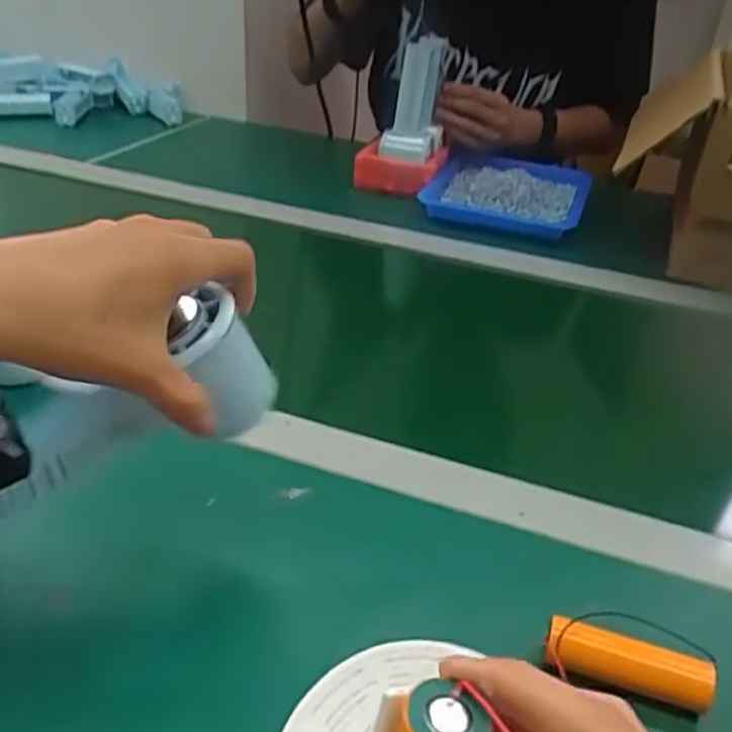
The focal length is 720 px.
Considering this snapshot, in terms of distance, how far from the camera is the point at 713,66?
0.759m

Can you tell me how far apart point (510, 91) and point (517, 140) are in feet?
0.382

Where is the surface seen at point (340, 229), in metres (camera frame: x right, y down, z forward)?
(-0.027, -0.145, 0.767)

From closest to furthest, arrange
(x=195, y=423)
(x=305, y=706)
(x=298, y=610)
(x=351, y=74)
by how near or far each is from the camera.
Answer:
1. (x=305, y=706)
2. (x=195, y=423)
3. (x=298, y=610)
4. (x=351, y=74)

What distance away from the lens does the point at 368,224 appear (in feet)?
2.525

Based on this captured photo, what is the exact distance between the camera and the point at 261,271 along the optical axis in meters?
0.832

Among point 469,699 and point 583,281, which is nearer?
point 469,699

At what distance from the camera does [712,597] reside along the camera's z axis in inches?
15.14

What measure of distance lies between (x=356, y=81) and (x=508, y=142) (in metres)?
0.313

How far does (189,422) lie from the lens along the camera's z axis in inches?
12.30

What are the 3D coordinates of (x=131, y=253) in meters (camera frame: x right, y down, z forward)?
(-0.089, -0.043, 0.274)

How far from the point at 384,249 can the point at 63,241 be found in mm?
526

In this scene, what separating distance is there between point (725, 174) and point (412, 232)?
295 millimetres

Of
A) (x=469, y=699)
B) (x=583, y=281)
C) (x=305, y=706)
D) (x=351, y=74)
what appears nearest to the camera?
(x=469, y=699)

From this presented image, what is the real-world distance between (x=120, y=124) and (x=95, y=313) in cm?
98.0

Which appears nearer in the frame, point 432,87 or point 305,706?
point 305,706

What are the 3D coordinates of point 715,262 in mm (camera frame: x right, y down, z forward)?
(326, -97, 676)

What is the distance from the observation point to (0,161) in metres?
0.876

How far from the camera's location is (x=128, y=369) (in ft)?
0.917

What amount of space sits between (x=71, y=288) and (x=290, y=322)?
67.5 centimetres

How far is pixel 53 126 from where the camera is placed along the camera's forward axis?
3.369ft

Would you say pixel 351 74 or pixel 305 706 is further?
pixel 351 74

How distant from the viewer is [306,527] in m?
0.410
